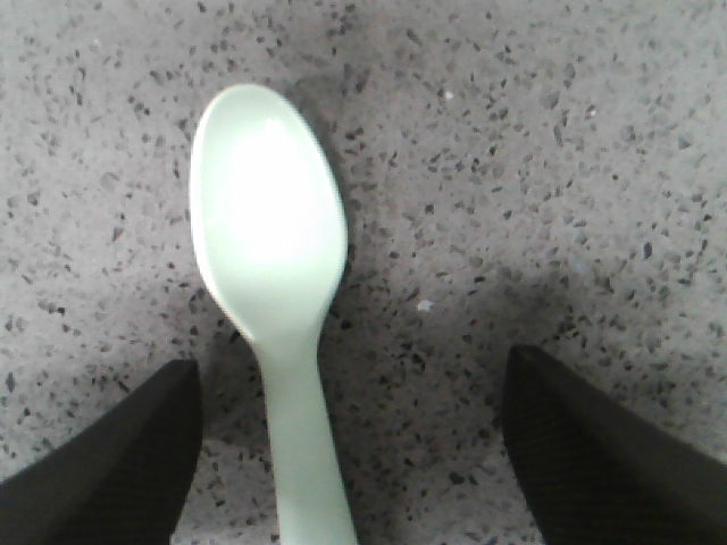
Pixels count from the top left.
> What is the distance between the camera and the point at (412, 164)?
12.8 centimetres.
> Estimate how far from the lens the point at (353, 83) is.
That's 12.9 centimetres.
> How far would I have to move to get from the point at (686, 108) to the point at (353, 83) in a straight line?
Straight line: 7.4 centimetres.
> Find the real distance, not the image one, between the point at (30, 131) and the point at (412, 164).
Close to 8.8 centimetres.
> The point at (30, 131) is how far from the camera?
Around 13.0 centimetres.
